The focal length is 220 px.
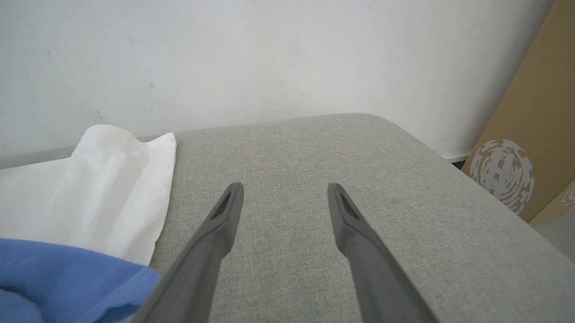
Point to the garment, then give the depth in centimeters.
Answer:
(89, 189), 21.6 centimeters

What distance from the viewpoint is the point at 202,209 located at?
20.7 centimetres

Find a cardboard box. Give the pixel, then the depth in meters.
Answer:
(529, 135), 0.532 meters

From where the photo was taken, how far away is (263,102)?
19.57 inches

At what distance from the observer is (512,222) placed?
0.198 m

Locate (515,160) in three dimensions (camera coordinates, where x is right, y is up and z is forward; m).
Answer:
(0.622, 0.001, 0.576)

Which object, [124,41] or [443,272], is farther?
[124,41]

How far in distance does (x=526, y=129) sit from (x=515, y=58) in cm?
19.9

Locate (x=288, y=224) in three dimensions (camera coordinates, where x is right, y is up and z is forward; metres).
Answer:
(0.002, -0.056, 0.195)

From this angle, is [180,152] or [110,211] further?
[180,152]

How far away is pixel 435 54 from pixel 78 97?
2.540 feet

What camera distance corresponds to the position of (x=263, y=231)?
189mm

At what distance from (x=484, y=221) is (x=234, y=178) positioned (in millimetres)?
247

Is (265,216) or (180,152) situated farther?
(180,152)

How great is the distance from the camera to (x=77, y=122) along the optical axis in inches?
17.69

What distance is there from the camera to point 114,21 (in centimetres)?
35.6

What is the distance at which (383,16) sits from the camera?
43.7cm

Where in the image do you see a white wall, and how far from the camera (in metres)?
(269, 54), 0.438 metres

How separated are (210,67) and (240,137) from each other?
0.193m

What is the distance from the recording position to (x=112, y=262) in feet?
0.454
